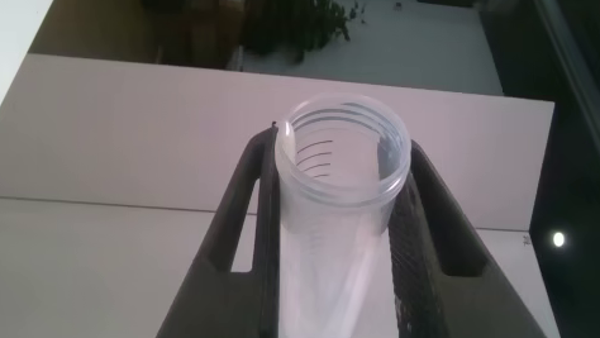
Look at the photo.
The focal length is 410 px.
<question>How far from the camera would you say the point at (229, 129) is?</question>
<answer>Looks like 115.4 centimeters.</answer>
<question>Say the depth of the point at (148, 101).</question>
<answer>Estimated at 111.8 centimeters.</answer>
<question>Give the depth of the point at (144, 75) relative to the camera.</question>
<answer>The depth is 110.3 centimeters.</answer>
<question>How far does the point at (170, 33) lie from the point of view of this shot?</question>
<answer>The point at (170, 33) sits about 352.9 centimeters away.</answer>
<question>Estimate the camera's range to the point at (598, 127).</question>
<answer>I'd estimate 325.3 centimeters.</answer>
